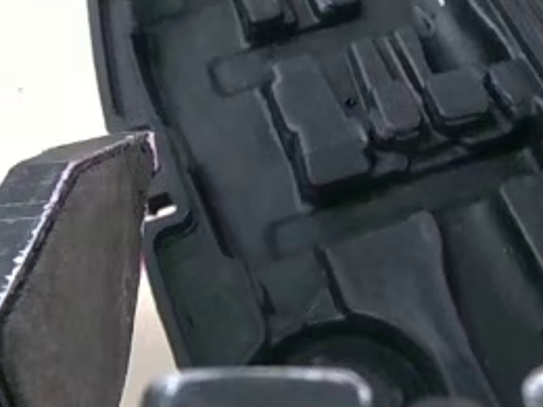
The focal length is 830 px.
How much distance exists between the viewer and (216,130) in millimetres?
288

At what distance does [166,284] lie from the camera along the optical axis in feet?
0.791

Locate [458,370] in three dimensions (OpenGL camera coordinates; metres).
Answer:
(0.050, -0.044, -0.220)

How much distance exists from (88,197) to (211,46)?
0.235 m

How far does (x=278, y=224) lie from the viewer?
266 millimetres

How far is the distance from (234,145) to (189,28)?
2.24 inches

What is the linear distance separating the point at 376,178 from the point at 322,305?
4.8 centimetres

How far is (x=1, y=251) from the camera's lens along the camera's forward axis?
6.8 centimetres

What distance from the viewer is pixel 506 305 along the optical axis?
0.779 feet

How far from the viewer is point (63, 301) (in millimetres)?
72

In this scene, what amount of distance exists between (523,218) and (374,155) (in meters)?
0.051

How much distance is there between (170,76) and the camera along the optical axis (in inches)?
11.80

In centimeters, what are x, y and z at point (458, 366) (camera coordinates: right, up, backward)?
(5.0, -4.3, -22.0)

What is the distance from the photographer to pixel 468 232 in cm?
25.1

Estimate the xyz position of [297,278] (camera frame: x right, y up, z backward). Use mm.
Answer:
(8, -22, -246)

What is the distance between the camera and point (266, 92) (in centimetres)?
29.0

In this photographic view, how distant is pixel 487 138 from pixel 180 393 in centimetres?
22.6

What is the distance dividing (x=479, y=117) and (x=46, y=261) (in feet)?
0.695
